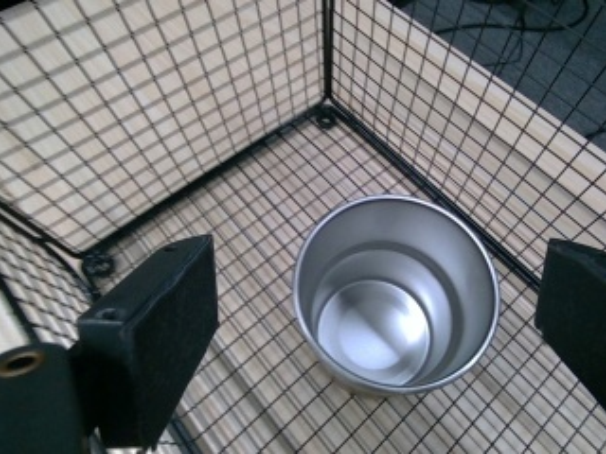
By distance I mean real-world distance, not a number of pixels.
As the crow flies, the spot at x=300, y=106 to the spot at x=341, y=349 is 18.2 cm.
The depth of the spot at x=387, y=241 is 19.9 cm.
The distance from the camera to the spot at x=582, y=403 is 20.7 cm.
Between the spot at x=296, y=86 and the spot at x=341, y=349, the object deeper in the scene is the spot at x=296, y=86.
Along the camera's viewing axis, the spot at x=300, y=106 is 30.9 cm out.
